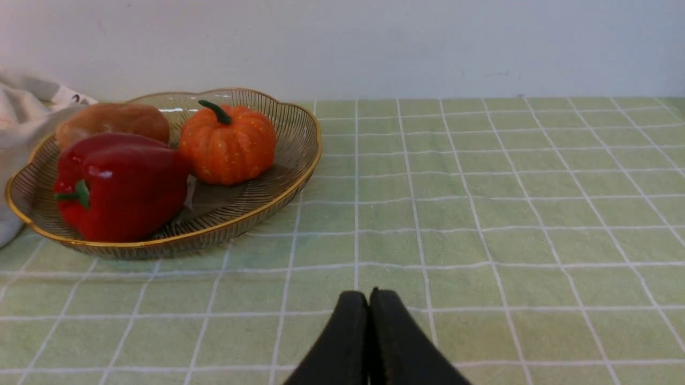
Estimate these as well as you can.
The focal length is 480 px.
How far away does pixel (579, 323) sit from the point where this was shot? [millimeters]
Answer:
293
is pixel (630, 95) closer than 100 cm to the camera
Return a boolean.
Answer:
true
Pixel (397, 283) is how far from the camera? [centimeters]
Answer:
33
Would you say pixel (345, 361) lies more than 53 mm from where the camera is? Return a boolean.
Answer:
true
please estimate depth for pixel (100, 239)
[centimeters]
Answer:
34
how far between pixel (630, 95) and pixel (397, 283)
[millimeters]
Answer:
416
